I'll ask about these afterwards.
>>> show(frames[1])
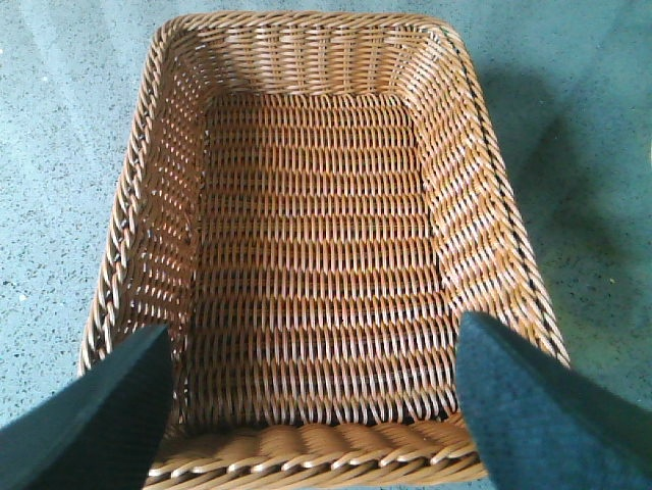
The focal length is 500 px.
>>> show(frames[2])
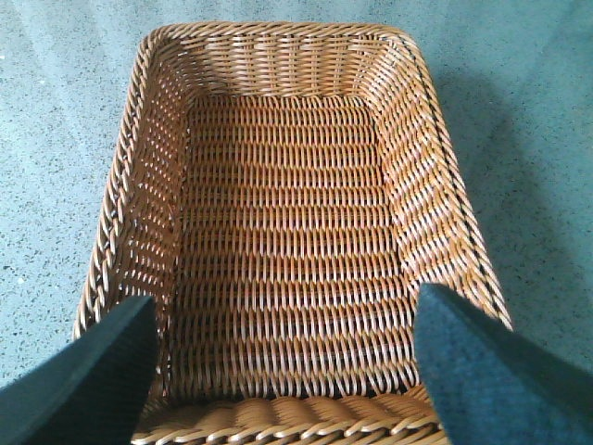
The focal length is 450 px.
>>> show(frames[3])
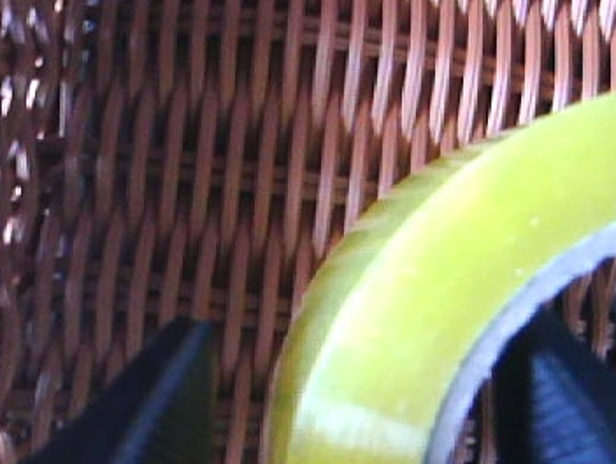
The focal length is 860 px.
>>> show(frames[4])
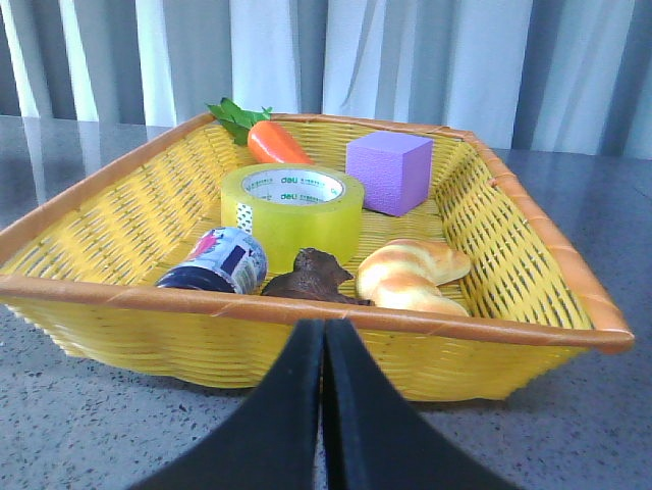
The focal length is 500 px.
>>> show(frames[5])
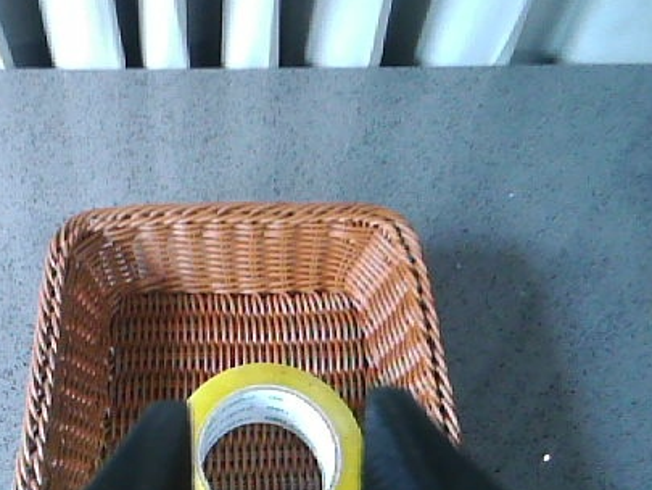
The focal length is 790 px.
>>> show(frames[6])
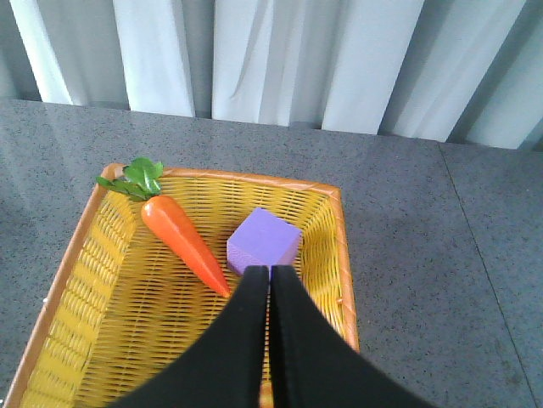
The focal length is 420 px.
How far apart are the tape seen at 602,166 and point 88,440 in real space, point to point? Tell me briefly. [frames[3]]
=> Straight-line distance, the tape seen at 602,166 to point 88,440: 6.1 cm.
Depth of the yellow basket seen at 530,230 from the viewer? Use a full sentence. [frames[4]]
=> The distance from the camera to the yellow basket seen at 530,230 comes out to 30.7 cm.
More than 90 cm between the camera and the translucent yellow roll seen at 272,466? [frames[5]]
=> no
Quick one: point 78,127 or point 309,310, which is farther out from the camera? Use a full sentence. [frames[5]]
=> Of point 309,310 and point 78,127, the camera is farther from point 78,127.
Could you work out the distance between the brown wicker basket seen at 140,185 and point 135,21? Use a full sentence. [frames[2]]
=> Between the brown wicker basket seen at 140,185 and point 135,21, the distance is 27.7 cm.
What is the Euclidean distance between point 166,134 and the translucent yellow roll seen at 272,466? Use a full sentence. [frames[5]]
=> Point 166,134 and the translucent yellow roll seen at 272,466 are 29.7 cm apart.
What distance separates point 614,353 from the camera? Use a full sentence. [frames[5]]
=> Point 614,353 sits 57.4 cm from the camera.
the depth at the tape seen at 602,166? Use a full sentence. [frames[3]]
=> In camera coordinates, the tape seen at 602,166 has a depth of 9.6 cm.
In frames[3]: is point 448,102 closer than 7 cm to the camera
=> no
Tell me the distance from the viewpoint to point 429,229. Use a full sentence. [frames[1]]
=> From where the picture was taken, point 429,229 is about 36.2 cm away.
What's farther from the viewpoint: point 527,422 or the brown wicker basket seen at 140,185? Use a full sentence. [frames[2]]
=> Between point 527,422 and the brown wicker basket seen at 140,185, the object deeper in the scene is the brown wicker basket seen at 140,185.
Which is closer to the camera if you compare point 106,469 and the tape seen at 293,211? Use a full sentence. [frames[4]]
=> Comparing point 106,469 and the tape seen at 293,211, the smaller distance from the camera belongs to point 106,469.
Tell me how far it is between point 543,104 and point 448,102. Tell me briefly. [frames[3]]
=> Straight-line distance, point 543,104 to point 448,102: 1.8 cm.
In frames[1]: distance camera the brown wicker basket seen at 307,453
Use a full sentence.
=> Judging by eye, the brown wicker basket seen at 307,453 is 22.9 cm from the camera.
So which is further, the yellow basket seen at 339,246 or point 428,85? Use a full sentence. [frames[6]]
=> Of the yellow basket seen at 339,246 and point 428,85, the more remote from the camera is point 428,85.
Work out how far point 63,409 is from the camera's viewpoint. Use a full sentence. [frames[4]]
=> Along the camera's viewing axis, point 63,409 is 25.3 cm out.
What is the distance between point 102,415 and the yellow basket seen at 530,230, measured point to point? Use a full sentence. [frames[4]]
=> Going straight from point 102,415 to the yellow basket seen at 530,230 covers 25.9 cm.
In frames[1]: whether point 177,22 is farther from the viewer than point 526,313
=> yes
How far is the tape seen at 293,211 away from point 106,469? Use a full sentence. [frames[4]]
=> The estimated distance from point 106,469 to the tape seen at 293,211 is 18.1 cm.
